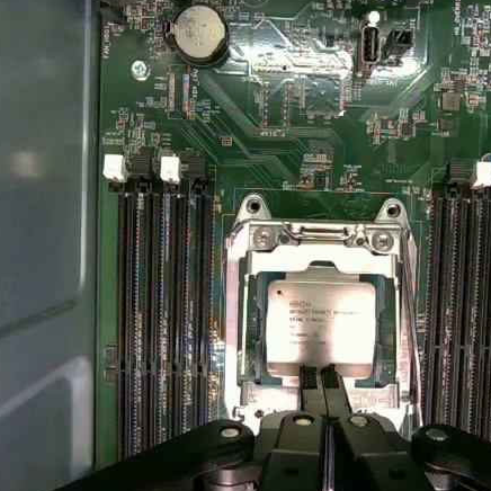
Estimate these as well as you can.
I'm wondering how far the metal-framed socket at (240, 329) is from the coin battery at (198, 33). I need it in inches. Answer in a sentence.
The coin battery and the metal-framed socket sit about 4.7 inches from each other.

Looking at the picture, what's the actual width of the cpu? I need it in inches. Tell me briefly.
The true width of the cpu is 1.7 inches.

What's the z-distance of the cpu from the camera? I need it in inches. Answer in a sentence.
The photo places the cpu at a depth of 6.9 inches.

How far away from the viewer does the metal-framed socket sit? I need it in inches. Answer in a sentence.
The distance between the lens and the metal-framed socket is 7.2 inches.

